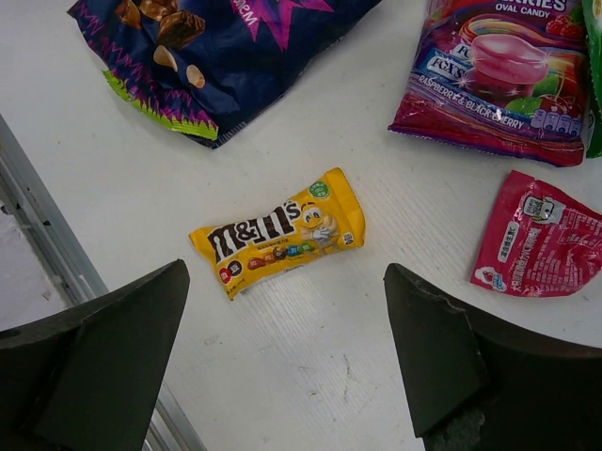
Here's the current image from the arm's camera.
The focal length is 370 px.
[INFO] the purple-pink packet at [499, 75] to the yellow packet at [278, 232] dist: 18.8 centimetres
[INFO] the red-pink packet at [541, 234] to point [413, 370] dist: 20.7 centimetres
[INFO] point [235, 170] to point [177, 138] dist: 6.3 centimetres
[INFO] point [514, 146] to point [324, 152] dist: 13.9 centimetres
[INFO] point [445, 48] to point [291, 196] dist: 15.7 centimetres
[INFO] measured depth of the red-pink packet at [541, 234]: 26.3 centimetres
